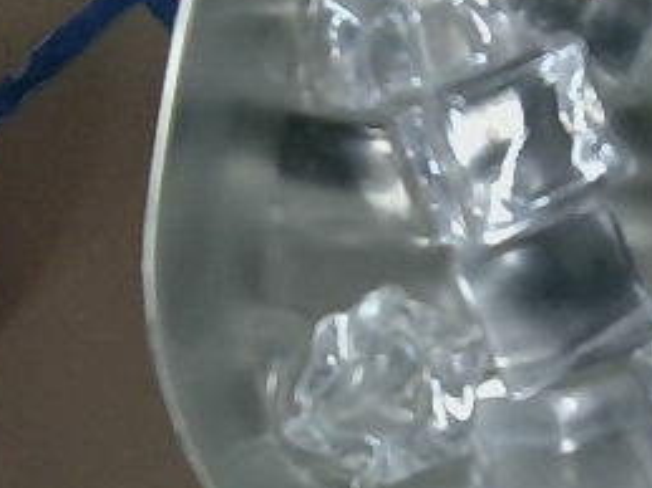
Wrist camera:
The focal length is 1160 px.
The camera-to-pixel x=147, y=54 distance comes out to 0.353 metres.
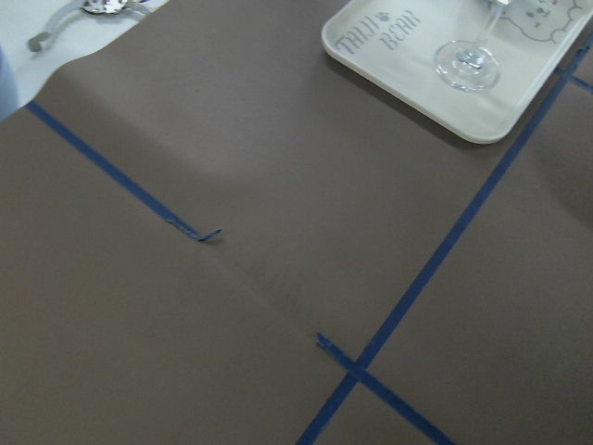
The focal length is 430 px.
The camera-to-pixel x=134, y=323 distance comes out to 0.343 metres.
